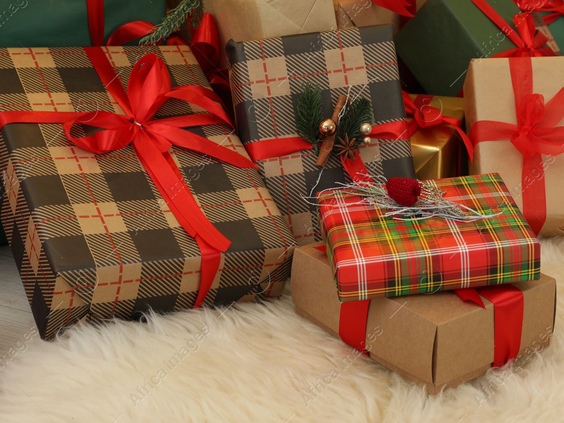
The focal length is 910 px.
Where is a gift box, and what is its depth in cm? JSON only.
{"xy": [427, 324], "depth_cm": 90.3}
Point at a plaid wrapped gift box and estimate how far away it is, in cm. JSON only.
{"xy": [429, 243], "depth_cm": 94.6}
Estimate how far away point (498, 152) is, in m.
1.193
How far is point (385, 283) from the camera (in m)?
0.927
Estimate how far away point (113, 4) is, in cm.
119.1
